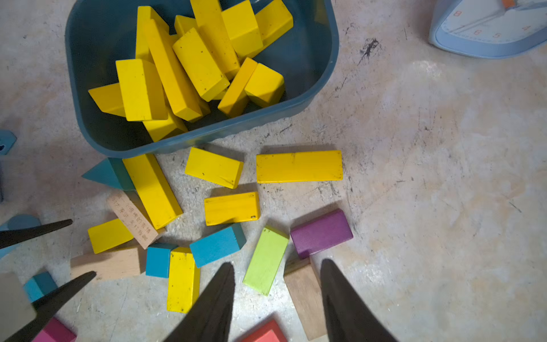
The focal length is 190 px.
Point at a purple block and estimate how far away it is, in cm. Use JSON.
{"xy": [321, 232], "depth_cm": 19.7}
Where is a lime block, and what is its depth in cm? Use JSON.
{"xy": [265, 260], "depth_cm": 20.2}
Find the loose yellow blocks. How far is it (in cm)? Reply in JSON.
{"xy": [232, 207], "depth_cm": 20.9}
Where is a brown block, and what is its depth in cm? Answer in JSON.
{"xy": [305, 296], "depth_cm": 18.1}
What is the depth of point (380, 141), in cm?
21.0
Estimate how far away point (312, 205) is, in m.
0.21
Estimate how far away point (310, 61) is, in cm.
21.7
